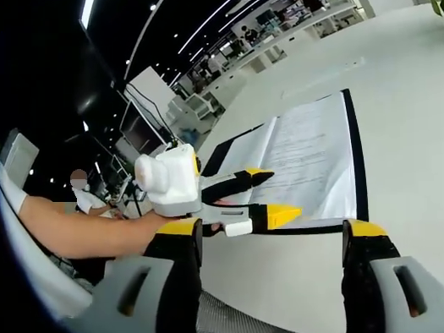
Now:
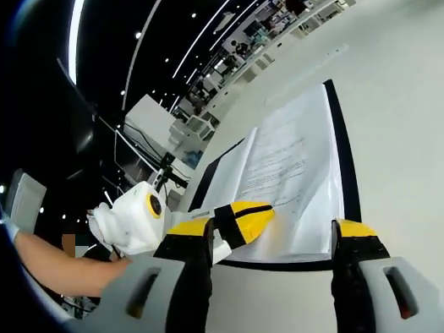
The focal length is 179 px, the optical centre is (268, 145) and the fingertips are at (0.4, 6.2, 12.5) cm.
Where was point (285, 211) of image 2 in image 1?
[309, 189]
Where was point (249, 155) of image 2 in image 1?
[270, 141]
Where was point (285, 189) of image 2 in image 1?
[307, 172]
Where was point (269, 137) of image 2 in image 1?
[291, 128]
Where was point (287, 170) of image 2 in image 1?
[309, 157]
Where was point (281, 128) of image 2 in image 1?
[302, 122]
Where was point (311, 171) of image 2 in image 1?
[332, 161]
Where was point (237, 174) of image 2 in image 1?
[257, 155]
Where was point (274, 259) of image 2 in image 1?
[297, 225]
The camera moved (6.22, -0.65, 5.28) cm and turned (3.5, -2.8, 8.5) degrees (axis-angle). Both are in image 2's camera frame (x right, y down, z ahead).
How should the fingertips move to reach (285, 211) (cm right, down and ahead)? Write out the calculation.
In image 1: (309, 189)
Lens distortion: small
Corrected for the turn = (309, 189) rotated by (-3.5, 2.8, -8.5) degrees = (326, 194)
Parallax in x = 326 − 285 = 41 px
Pixels from centre = 326 − 268 = 58 px
Depth = (focal length × move right − pixels from centre × move ahead) ÷ parallax = (179 × 6.22 − 58 × 5.28) ÷ 41 = (1113.38 − 306.24) ÷ 41 = 807.14 ÷ 41 = 19.7 cm
Right of the camera ≈ 1.9 cm
Down from the camera ≈ 7.7 cm
Offset = (right, down, depth) − fingertips = (1.9, 7.7, 19.7) − (0.4, 6.2, 12.5) = (1.5, 1.5, 7.2) cm
Is that point where the fingertips would close? no
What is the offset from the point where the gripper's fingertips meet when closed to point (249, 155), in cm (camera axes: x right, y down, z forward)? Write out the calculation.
In image 1: (270, 141)
Lens distortion: small
Corrected for the turn = (270, 141) rotated by (-3.5, 2.8, -8.5) degrees = (279, 151)
Parallax in x = 279 − 249 = 30 px
Pixels from centre = 279 − 268 = 11 px
Depth = (focal length × move right − pixels from centre × move ahead) ÷ parallax = (179 × 6.22 − 11 × 5.28) ÷ 30 = (1113.38 − 58.08) ÷ 30 = 1055.3 ÷ 30 = 35.2 cm
Right of the camera ≈ -3.9 cm
Down from the camera ≈ 2.1 cm
Offset = (right, down, depth) − fingertips = (-3.9, 2.1, 35.2) − (0.4, 6.2, 12.5) = (-4.3, -4.1, 22.7) cm
Is that point where the fingertips would close? no
